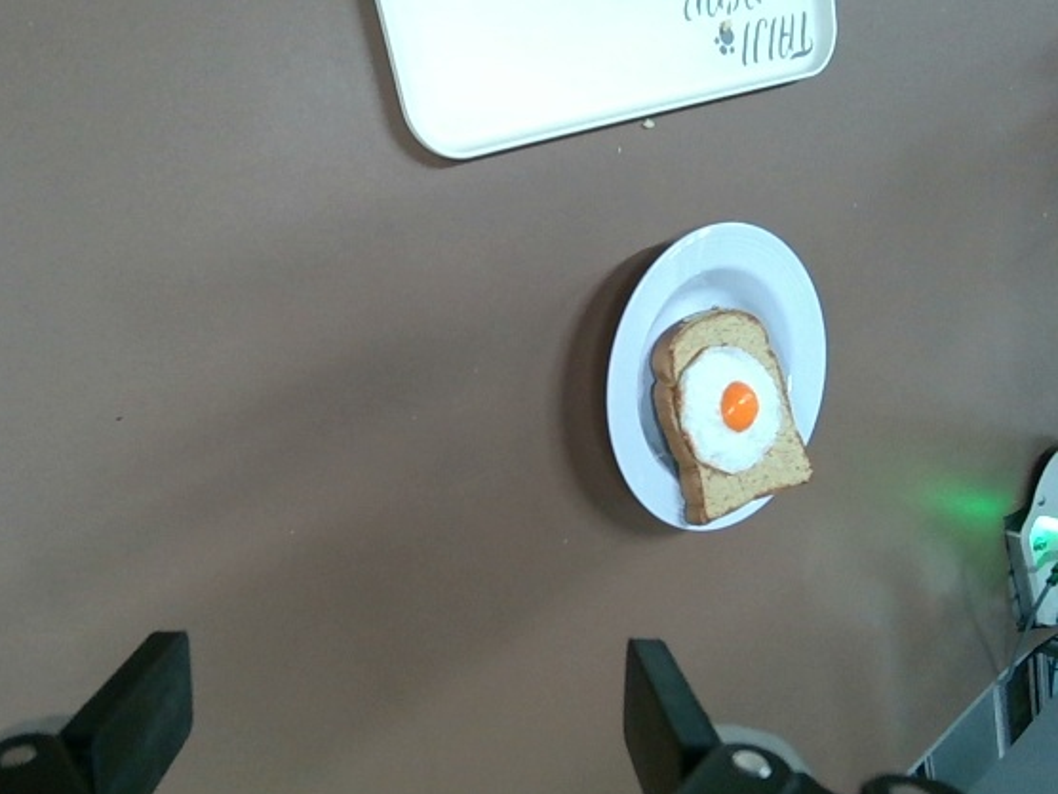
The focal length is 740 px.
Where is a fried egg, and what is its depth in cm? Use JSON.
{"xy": [733, 414], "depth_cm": 51.2}
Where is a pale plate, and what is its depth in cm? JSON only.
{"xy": [630, 414], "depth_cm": 48.9}
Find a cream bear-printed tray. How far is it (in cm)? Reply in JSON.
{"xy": [564, 33], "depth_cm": 45.8}
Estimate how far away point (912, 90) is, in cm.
63.5
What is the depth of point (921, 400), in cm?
70.5
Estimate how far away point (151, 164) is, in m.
0.36
